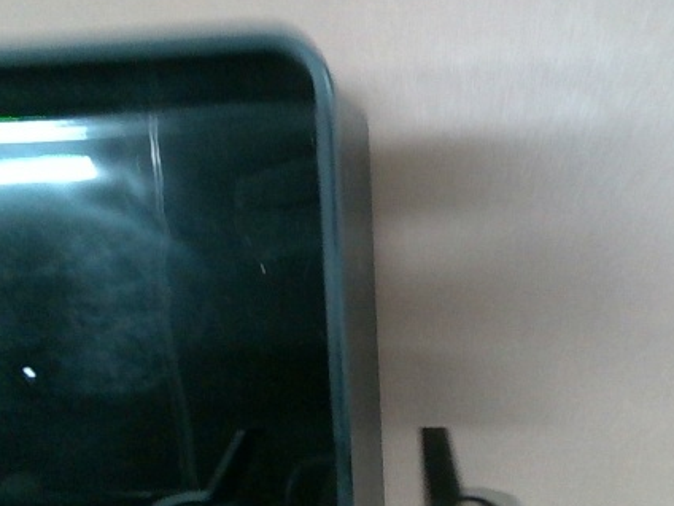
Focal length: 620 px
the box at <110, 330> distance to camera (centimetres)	24
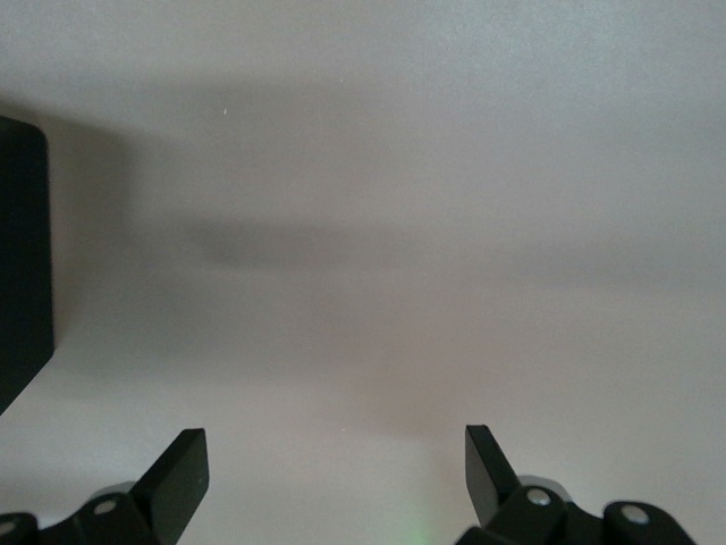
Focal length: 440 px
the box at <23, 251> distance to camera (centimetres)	33
